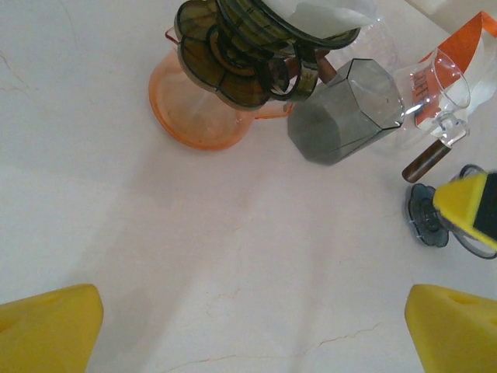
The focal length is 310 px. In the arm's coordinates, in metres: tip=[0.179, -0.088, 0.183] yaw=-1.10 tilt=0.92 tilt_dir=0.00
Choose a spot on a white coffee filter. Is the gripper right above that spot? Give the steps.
White coffee filter: at (322, 12)
Spot straight below the gripper: (140, 297)
Offset right in the picture ≈ 0.038 m
Offset up in the picture ≈ 0.131 m
Picture right, in the arm's axes = (cos(yaw), sin(yaw)) = (cos(-1.10), sin(-1.10)) = (0.454, -0.891)
Picture up, in the arm's axes = (-sin(yaw), cos(yaw)) = (0.891, 0.454)
Move = offset right * picture right + offset up * picture up = 0.038 * (0.454, -0.891) + 0.131 * (0.891, 0.454) = (0.134, 0.026) m
Goal = tip + move = (0.179, -0.088) + (0.134, 0.026) = (0.313, -0.062) m
Distance to move = sqrt(0.134^2 + 0.026^2) = 0.136 m
Lined up (within 0.02 m)? 0.136 >= 0.02, so no
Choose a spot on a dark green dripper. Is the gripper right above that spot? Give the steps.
Dark green dripper: at (234, 54)
Spot straight below the gripper: (140, 297)
Offset right in the picture ≈ 0.022 m
Offset up in the picture ≈ 0.151 m
Picture right, in the arm's axes = (cos(yaw), sin(yaw)) = (cos(-1.10), sin(-1.10)) = (0.454, -0.891)
Picture up, in the arm's axes = (-sin(yaw), cos(yaw)) = (0.891, 0.454)
Move = offset right * picture right + offset up * picture up = 0.022 * (0.454, -0.891) + 0.151 * (0.891, 0.454) = (0.145, 0.049) m
Goal = tip + move = (0.179, -0.088) + (0.145, 0.049) = (0.324, -0.039) m
Distance to move = sqrt(0.145^2 + 0.049^2) = 0.153 m
Lined up (within 0.02 m)? 0.153 >= 0.02, so no
